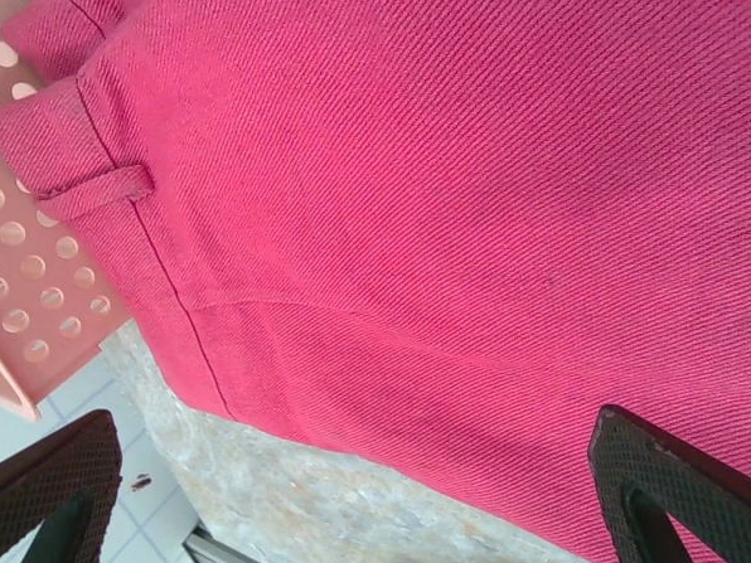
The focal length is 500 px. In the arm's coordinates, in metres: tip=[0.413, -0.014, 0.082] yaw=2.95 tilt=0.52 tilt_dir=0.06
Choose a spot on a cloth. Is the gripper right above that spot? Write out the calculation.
Cloth: pixel (413, 210)
Spot straight below the gripper: (469, 258)
Error right in the image ≈ -0.018 m
Error up in the image ≈ 0.013 m
Image right, in the arm's axes = (cos(yaw), sin(yaw)) = (cos(2.95), sin(2.95)) = (-0.982, 0.190)
Image up, in the arm's axes = (-sin(yaw), cos(yaw)) = (-0.190, -0.982)
Move = error right · image right + error up · image up = -0.018 · (-0.982, 0.190) + 0.013 · (-0.190, -0.982) = (0.015, -0.016) m
Goal = tip + move = (0.413, -0.014) + (0.015, -0.016) = (0.428, -0.030) m
Distance to move = √(0.015² + (-0.016)²) = 0.022 m
Lined up (within 0.02 m)? 0.022 ≥ 0.02, so no
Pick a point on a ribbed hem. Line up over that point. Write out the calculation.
Ribbed hem: pixel (52, 33)
Spot straight below the gripper: (469, 258)
Error right in the image ≈ -0.155 m
Error up in the image ≈ 0.054 m
Image right, in the arm's axes = (cos(yaw), sin(yaw)) = (cos(2.95), sin(2.95)) = (-0.982, 0.190)
Image up, in the arm's axes = (-sin(yaw), cos(yaw)) = (-0.190, -0.982)
Move = error right · image right + error up · image up = -0.155 · (-0.982, 0.190) + 0.054 · (-0.190, -0.982) = (0.142, -0.082) m
Goal = tip + move = (0.413, -0.014) + (0.142, -0.082) = (0.555, -0.096) m
Distance to move = √(0.142² + (-0.082)²) = 0.164 m
Lined up before moving (within 0.02 m)? 0.164 ≥ 0.02, so no
